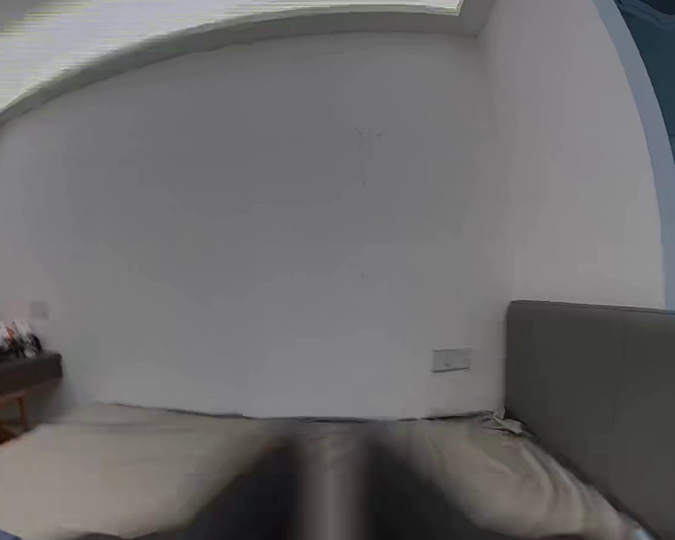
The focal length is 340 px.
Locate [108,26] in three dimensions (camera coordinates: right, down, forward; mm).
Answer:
(-1225, -1342, 1260)

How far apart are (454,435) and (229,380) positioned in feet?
3.163

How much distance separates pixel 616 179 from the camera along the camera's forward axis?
704 mm

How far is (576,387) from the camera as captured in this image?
0.803 m

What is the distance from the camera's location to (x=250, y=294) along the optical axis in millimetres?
1410

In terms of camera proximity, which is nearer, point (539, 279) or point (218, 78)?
point (539, 279)

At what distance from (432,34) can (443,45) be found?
0.089m

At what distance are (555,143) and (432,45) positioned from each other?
88.4cm

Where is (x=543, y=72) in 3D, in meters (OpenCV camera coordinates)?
(0.749, -0.724, 0.960)

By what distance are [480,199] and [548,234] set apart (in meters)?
0.388

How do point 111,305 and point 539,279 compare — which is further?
point 111,305

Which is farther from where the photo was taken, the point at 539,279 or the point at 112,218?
the point at 112,218

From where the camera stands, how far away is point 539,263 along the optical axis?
3.794 feet

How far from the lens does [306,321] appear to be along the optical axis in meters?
1.399

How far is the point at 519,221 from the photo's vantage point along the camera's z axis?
4.289ft

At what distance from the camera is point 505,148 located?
4.506 ft

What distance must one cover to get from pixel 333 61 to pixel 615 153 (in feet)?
4.208

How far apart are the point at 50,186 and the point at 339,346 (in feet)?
6.076

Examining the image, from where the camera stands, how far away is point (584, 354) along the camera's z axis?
785 millimetres

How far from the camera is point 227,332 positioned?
4.607 ft

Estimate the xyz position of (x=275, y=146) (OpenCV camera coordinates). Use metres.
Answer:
(-0.274, -0.552, 1.440)
